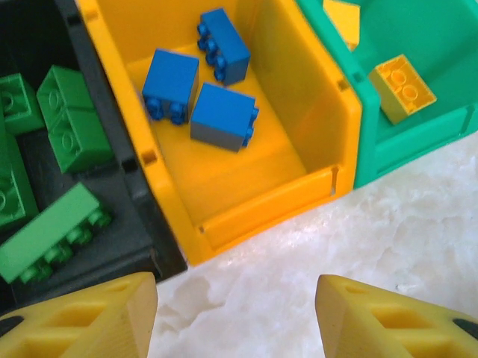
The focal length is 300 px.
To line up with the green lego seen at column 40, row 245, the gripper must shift left.
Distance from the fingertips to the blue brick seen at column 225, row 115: 13.4 cm.
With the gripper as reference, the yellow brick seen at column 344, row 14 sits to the right.
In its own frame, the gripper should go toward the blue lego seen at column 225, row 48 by 0.9 cm left and 6.6 cm up.
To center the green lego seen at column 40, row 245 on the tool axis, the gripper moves 11.3 cm left and 3.5 cm down.
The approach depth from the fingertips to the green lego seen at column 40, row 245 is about 6.4 cm.
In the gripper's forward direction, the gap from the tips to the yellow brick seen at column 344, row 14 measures 20.3 cm.
